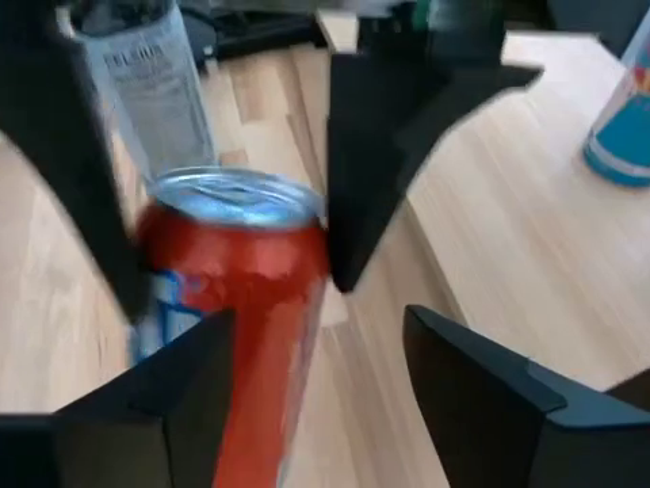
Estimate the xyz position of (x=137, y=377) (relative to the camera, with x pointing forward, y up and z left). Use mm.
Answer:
(66, -21, 29)

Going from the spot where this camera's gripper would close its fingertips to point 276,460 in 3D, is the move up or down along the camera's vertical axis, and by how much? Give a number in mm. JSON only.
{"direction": "down", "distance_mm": 54}

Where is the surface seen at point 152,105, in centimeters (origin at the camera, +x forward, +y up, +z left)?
(23.3, 7.6, 9.5)

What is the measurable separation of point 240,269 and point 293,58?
0.383 metres

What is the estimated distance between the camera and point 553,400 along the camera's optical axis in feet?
0.209

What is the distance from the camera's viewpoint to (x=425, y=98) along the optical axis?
102mm

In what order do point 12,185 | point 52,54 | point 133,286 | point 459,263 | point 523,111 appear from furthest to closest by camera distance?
point 12,185 → point 523,111 → point 459,263 → point 133,286 → point 52,54

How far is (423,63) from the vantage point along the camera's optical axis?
102 mm

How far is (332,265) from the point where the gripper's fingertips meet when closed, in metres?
0.031

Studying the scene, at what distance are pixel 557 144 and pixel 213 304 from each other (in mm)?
278

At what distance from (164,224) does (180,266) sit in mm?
13

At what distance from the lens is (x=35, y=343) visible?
28.0 cm

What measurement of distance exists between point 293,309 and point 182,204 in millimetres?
42

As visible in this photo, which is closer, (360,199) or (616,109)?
(360,199)

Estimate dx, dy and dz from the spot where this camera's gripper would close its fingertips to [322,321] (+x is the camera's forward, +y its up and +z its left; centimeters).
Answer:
(17.8, -3.2, 0.2)

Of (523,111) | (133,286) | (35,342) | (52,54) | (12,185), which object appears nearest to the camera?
(52,54)

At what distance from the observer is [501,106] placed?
32.7 cm

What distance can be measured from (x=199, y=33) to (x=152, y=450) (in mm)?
458

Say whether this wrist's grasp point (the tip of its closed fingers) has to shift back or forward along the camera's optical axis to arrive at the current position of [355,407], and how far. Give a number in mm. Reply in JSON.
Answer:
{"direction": "forward", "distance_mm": 149}

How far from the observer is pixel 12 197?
35.3cm

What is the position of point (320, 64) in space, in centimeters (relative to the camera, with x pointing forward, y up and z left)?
(43.6, 17.8, 0.5)

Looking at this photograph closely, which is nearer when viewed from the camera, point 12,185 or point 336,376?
point 336,376

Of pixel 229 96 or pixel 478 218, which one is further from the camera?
pixel 229 96

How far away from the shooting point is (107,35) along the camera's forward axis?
8.00 inches

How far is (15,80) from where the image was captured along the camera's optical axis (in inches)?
2.78

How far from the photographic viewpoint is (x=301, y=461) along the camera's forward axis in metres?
0.243

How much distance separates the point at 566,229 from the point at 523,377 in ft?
0.750
